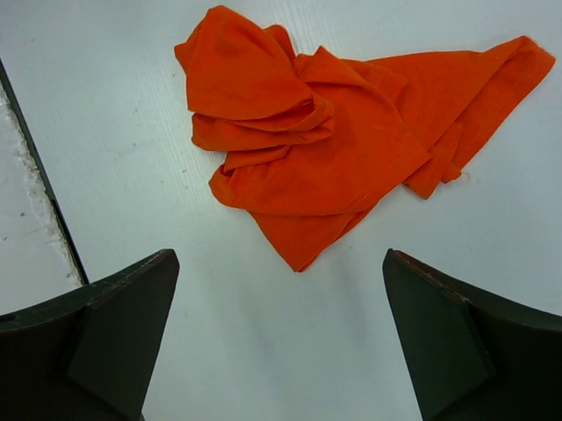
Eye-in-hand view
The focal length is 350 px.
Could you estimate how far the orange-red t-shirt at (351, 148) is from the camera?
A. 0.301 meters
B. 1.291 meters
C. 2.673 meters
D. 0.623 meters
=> A
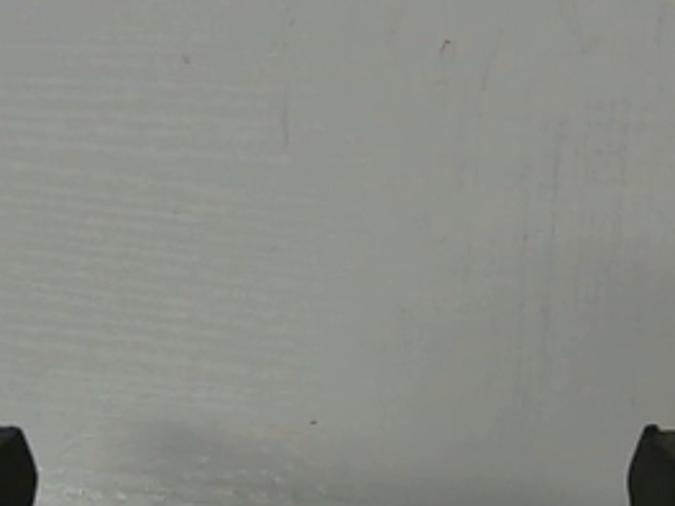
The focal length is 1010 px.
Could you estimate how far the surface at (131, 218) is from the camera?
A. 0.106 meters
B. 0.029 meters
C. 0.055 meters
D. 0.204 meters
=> D
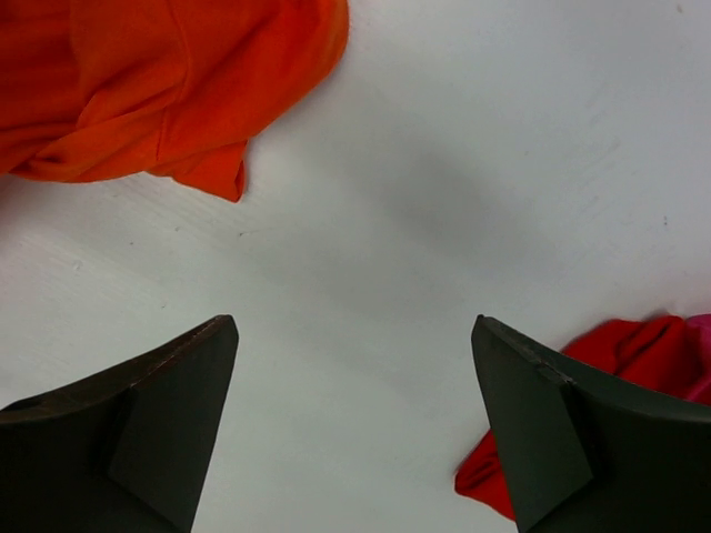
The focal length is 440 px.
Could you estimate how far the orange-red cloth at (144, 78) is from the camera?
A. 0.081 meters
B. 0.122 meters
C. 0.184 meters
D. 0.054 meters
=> C
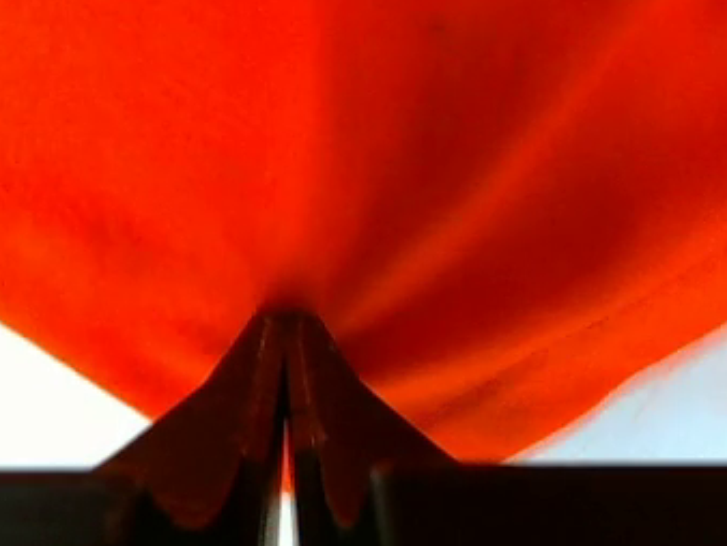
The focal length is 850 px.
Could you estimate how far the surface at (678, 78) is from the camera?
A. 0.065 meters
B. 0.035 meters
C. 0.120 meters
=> C
